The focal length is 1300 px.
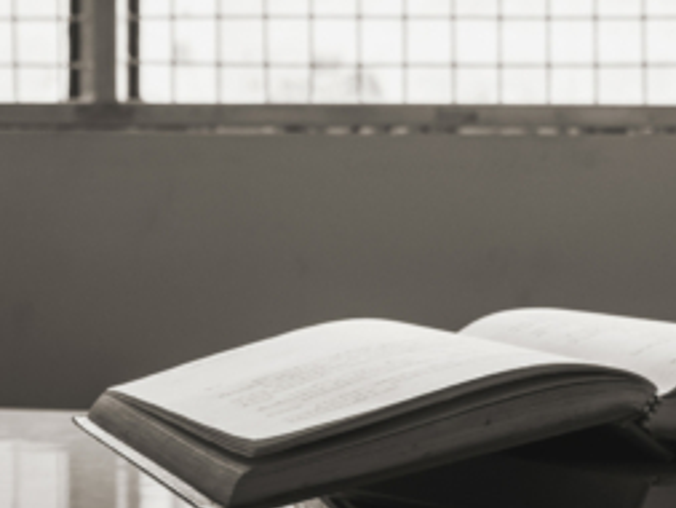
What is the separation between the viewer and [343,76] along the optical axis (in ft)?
7.96

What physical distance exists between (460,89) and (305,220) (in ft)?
1.28

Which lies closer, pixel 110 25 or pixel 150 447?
pixel 150 447

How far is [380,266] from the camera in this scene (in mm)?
2251

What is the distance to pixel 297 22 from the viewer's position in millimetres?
2440

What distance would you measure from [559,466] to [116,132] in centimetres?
194

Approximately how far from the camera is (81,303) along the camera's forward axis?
7.81 ft

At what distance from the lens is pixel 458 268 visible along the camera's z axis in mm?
2217

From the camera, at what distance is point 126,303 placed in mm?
2361

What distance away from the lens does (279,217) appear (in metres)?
2.28

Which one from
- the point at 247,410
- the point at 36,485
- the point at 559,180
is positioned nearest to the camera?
the point at 247,410

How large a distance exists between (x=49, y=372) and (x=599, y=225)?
101 centimetres

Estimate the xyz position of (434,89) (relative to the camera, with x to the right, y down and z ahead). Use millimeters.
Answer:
(178, -303, 2399)

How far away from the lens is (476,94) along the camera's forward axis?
94.1 inches

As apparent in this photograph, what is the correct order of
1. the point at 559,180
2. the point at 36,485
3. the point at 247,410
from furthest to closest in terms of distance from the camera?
the point at 559,180 > the point at 36,485 > the point at 247,410

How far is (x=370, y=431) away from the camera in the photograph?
48 cm

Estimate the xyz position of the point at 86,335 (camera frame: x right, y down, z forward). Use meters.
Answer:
(-0.44, 0.14, 2.38)

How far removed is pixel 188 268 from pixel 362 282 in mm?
307

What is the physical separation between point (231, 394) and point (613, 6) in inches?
73.1

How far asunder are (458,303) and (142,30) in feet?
2.68

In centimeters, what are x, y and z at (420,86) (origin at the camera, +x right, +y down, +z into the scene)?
(15, -31, 240)

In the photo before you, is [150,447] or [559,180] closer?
[150,447]

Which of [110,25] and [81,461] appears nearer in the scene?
[81,461]
